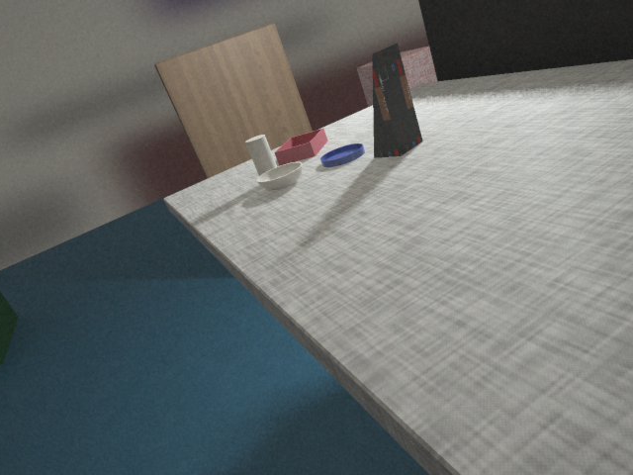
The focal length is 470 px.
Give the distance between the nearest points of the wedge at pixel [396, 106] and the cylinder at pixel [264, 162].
178mm
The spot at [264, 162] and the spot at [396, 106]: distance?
247mm
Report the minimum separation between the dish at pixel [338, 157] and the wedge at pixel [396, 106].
39mm
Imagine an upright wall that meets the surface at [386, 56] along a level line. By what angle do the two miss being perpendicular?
90 deg
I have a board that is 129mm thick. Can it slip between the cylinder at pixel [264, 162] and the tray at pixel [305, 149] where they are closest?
Nope
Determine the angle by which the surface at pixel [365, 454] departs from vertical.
90 deg
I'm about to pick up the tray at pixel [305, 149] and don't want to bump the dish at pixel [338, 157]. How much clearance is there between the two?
62mm
